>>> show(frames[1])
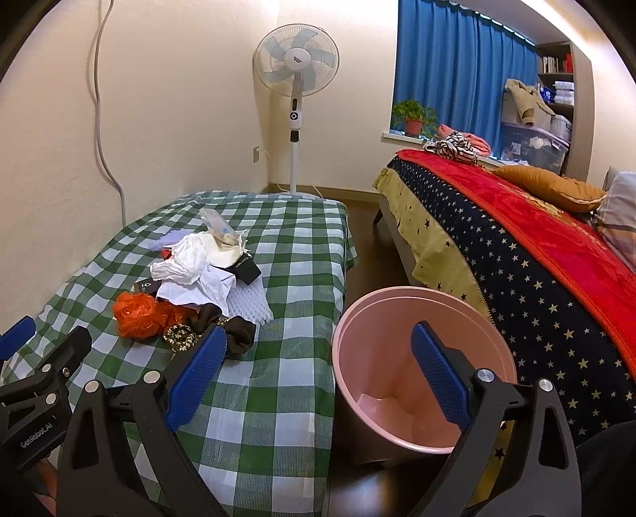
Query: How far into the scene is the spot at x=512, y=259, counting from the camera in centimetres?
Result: roughly 26.3 centimetres
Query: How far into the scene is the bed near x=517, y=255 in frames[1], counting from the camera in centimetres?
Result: roughly 25.5 centimetres
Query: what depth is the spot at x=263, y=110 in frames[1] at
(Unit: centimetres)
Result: roughly 124.8 centimetres
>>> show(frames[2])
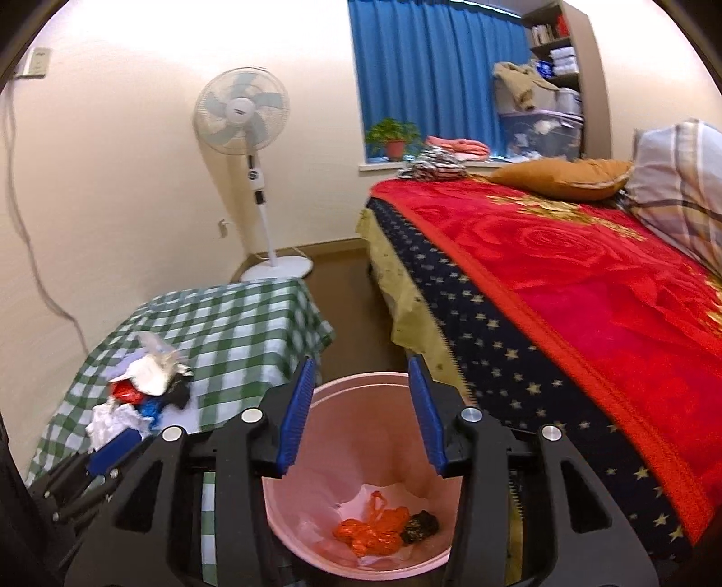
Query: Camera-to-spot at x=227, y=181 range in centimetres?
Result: roughly 132.3 centimetres
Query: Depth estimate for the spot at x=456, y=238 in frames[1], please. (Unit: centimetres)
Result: roughly 42.2 centimetres
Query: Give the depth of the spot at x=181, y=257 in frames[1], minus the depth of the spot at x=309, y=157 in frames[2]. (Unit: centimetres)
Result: -112.9 centimetres
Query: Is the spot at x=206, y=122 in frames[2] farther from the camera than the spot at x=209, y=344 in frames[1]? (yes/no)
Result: yes
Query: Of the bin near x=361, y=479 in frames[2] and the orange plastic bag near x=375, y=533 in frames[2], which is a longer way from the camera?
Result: the bin
